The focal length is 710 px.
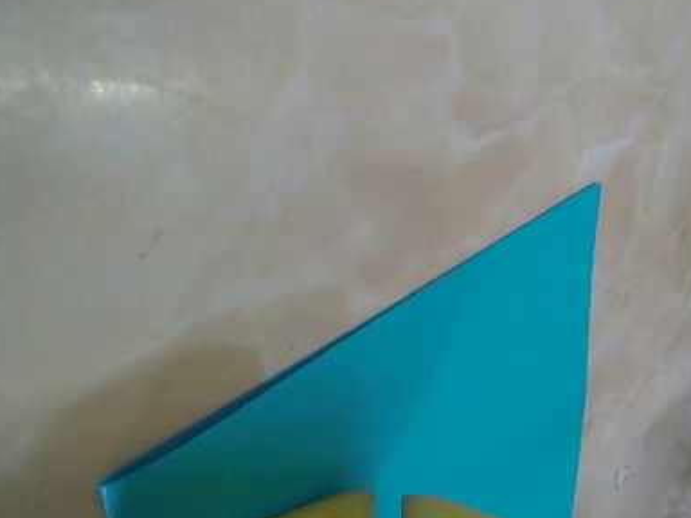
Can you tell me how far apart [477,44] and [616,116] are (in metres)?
0.048

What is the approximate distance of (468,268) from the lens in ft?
0.331

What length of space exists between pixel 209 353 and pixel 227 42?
29 millimetres

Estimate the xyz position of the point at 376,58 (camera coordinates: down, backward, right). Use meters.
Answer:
(-0.022, -0.077, 0.003)

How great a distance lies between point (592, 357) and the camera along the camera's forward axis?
0.485ft

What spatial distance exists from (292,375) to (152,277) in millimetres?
23

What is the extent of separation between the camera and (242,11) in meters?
0.063

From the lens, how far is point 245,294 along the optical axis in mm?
72

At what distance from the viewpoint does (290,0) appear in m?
0.066

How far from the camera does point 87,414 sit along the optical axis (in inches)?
2.44

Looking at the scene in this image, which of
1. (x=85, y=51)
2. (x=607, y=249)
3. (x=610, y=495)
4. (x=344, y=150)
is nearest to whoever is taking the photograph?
(x=85, y=51)

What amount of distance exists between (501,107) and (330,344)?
1.61 inches

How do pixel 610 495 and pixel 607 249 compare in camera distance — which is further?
pixel 610 495

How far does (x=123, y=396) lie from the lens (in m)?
0.064

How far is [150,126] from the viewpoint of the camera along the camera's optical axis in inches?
2.33

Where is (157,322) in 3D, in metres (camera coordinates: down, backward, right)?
(0.006, -0.065, -0.017)

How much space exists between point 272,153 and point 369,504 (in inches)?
1.77

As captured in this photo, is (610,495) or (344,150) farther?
(610,495)

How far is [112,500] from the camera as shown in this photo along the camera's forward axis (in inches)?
2.59

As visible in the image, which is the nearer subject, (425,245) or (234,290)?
(234,290)

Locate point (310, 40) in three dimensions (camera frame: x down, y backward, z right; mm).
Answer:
(-21, -69, -3)

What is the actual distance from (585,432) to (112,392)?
12.4 cm

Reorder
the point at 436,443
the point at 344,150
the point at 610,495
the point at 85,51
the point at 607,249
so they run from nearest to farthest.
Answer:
the point at 85,51 < the point at 344,150 < the point at 436,443 < the point at 607,249 < the point at 610,495
